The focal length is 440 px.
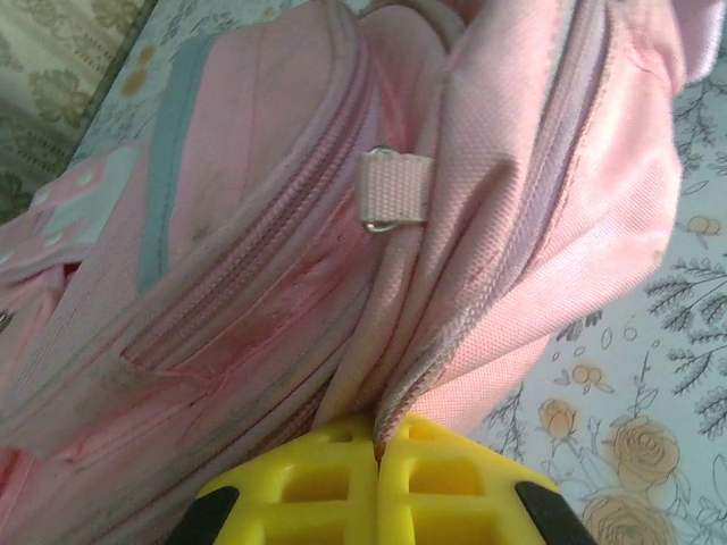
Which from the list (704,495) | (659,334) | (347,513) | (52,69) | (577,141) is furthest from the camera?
(52,69)

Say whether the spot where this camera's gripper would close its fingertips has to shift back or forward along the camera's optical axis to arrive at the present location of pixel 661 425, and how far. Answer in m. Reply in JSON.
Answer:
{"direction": "forward", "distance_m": 0.113}

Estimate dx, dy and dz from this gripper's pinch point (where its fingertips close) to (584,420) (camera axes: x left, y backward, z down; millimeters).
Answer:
(-107, -126, 39)

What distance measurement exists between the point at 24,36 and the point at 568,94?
2.025 feet

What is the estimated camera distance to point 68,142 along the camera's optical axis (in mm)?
538

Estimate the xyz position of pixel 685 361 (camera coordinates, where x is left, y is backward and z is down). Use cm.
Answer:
(-15.4, -21.2, 4.3)

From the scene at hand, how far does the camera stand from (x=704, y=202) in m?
0.232

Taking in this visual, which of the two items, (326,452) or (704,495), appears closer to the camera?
(326,452)

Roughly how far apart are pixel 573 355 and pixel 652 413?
0.043 metres

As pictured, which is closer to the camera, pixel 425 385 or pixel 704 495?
pixel 425 385

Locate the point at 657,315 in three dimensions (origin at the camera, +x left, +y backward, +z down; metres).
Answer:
(-0.148, -0.223, 0.021)

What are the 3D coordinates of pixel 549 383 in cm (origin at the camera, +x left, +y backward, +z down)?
(-9.6, -23.2, 5.8)

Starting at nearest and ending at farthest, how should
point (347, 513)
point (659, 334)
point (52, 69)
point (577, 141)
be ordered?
point (347, 513)
point (577, 141)
point (659, 334)
point (52, 69)

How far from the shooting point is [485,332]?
0.261 ft

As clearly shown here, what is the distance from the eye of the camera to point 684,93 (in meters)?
0.256

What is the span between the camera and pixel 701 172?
0.239 meters

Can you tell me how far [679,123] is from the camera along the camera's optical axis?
252 mm

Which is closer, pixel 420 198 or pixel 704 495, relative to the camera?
pixel 420 198

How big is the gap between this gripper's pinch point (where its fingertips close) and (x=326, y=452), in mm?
22

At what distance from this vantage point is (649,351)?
0.720ft

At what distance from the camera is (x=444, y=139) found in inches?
2.89

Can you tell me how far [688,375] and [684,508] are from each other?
0.193ft

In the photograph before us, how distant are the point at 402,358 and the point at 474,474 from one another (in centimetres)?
2.1

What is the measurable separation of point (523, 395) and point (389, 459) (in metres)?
0.186

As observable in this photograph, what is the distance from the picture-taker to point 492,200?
0.237 ft

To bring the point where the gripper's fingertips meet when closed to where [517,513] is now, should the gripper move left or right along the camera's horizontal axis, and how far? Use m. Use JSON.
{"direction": "right", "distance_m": 0.018}

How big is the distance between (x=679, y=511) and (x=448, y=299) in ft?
0.665
